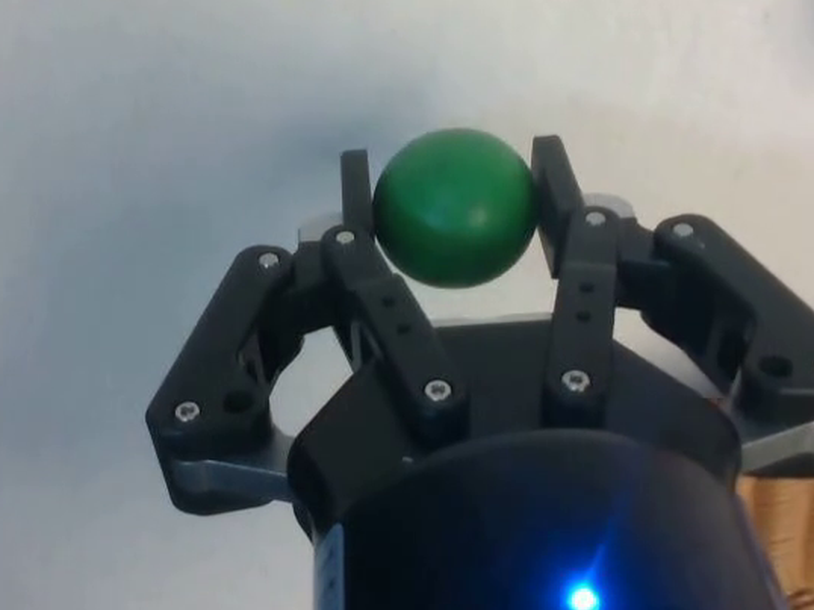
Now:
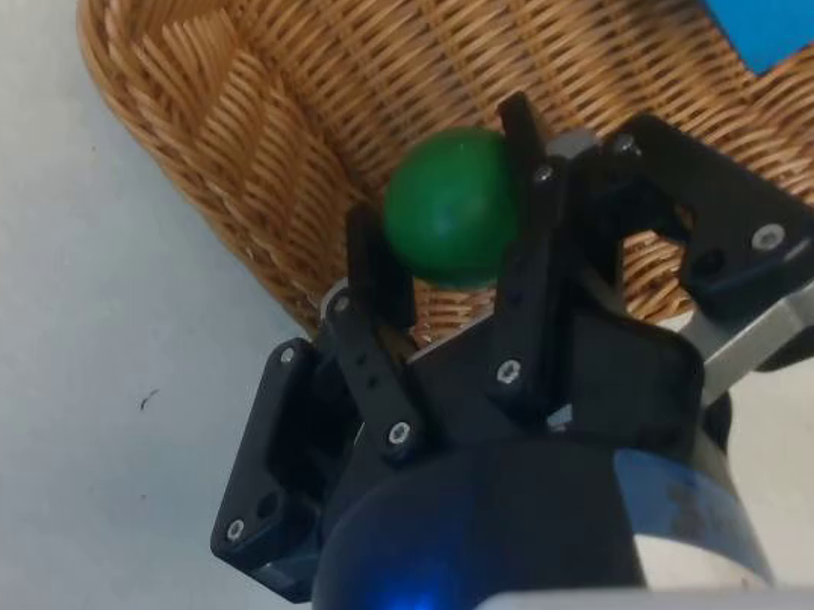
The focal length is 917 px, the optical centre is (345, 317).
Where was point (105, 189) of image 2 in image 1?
hidden
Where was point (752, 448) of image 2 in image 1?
out of view
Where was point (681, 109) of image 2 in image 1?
out of view
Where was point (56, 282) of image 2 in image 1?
hidden
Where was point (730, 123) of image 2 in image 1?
out of view
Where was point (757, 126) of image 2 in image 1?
out of view
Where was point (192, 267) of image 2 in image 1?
hidden
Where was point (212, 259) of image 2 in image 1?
hidden
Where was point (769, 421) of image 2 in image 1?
out of view
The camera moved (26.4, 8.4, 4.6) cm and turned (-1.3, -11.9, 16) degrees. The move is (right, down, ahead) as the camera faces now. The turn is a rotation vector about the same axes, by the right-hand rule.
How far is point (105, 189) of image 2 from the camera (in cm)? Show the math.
Match in image 1: hidden, so can't triangulate
Estimated depth: about 35.1 cm
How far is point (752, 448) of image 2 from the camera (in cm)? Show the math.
Match in image 1: out of view, so can't triangulate
Estimated depth: about 43.9 cm
